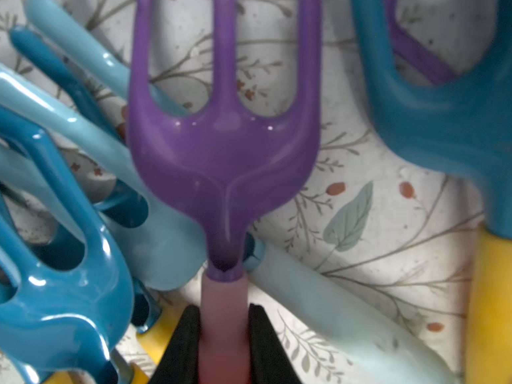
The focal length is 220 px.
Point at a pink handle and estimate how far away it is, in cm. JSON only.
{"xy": [224, 345], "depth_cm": 7.4}
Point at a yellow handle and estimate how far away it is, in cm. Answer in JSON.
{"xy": [154, 341], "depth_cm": 9.9}
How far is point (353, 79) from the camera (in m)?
0.091
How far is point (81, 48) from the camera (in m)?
0.081
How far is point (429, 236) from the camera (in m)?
0.104
